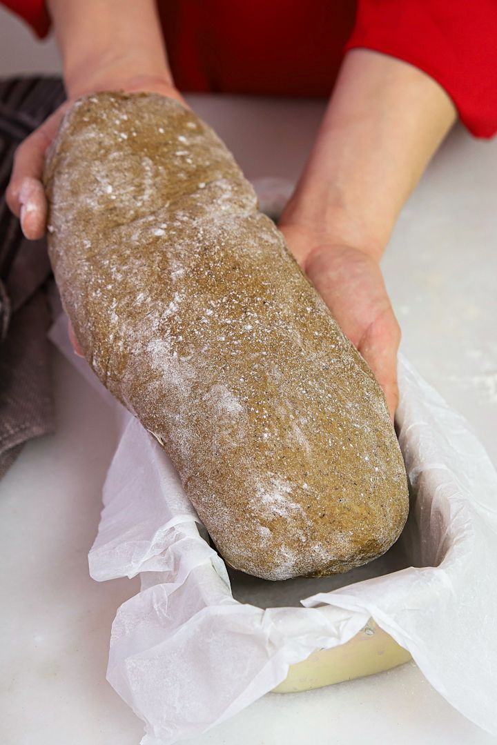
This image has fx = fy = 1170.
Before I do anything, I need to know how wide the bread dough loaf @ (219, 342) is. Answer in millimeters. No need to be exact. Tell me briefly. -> Looks like 107mm.
